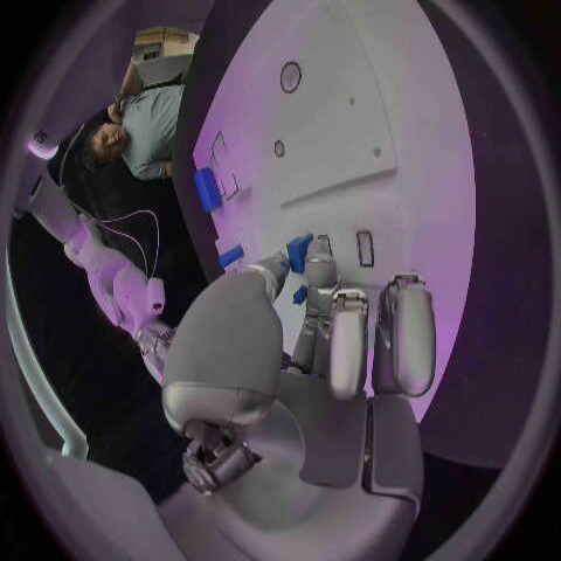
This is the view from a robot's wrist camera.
**Does point (361,161) appear deeper in the image than point (246,206)? Reply YES or NO.**
NO.

**Could you check which is nearer to the camera, point (293,334) or point (302,140)? Answer in a sentence.**
I'd say point (302,140).

**Determine whether point (187,208) or point (194,195) is closer to the camera. Answer in a sentence.**
It's point (194,195).

